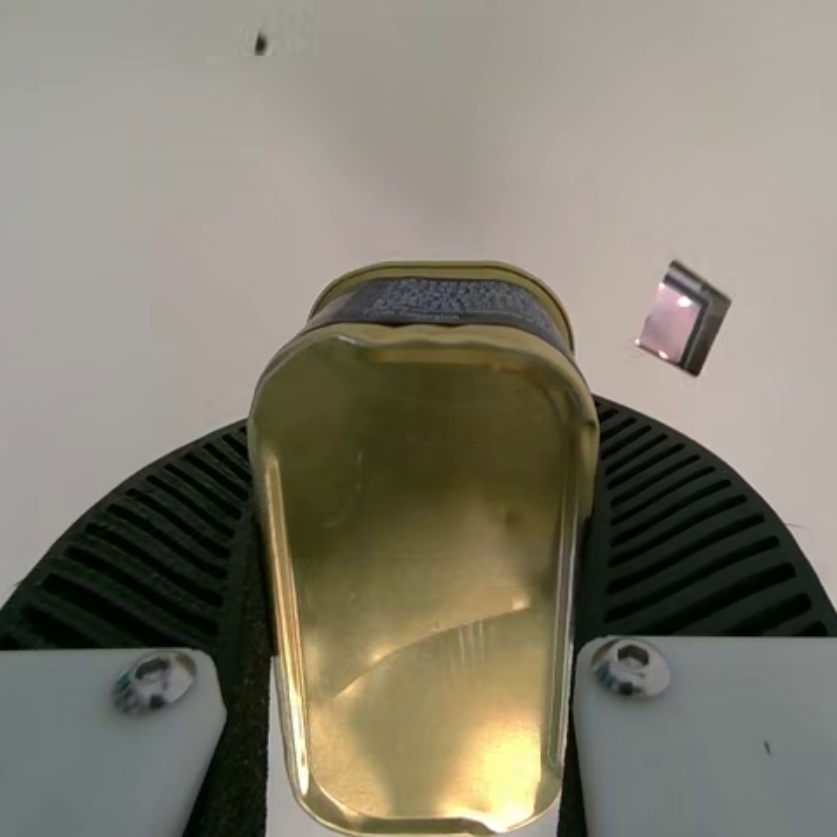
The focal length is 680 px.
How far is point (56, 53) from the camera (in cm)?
20.5
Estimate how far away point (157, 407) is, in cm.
25.1
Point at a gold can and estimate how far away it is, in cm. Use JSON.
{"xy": [405, 748], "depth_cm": 11.3}
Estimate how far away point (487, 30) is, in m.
0.278
